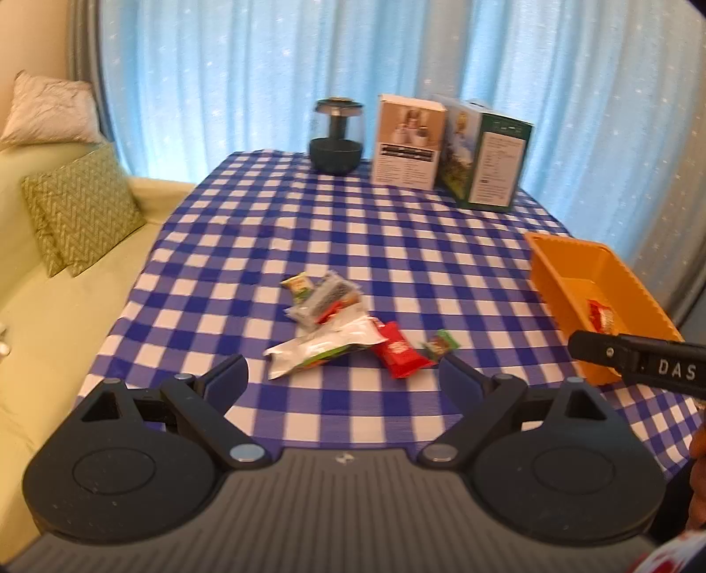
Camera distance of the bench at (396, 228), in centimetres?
about 53.2cm
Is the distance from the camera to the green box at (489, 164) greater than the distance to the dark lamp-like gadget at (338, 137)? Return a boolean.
false
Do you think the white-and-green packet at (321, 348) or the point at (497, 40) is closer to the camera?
the white-and-green packet at (321, 348)
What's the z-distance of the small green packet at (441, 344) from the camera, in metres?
about 0.336m
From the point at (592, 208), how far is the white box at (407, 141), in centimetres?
about 71.1cm
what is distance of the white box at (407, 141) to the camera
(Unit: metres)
about 0.627m
